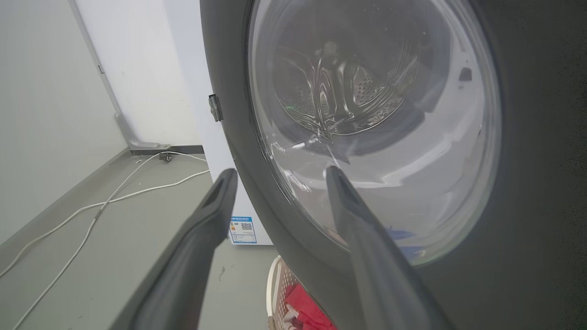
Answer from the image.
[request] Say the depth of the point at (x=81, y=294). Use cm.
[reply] 57.6
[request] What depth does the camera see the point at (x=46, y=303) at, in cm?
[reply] 55.5
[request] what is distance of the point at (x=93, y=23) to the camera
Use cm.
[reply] 87.7
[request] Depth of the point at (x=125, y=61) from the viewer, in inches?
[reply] 37.6
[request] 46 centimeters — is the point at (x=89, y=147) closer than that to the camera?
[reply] no
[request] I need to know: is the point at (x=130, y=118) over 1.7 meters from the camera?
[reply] no
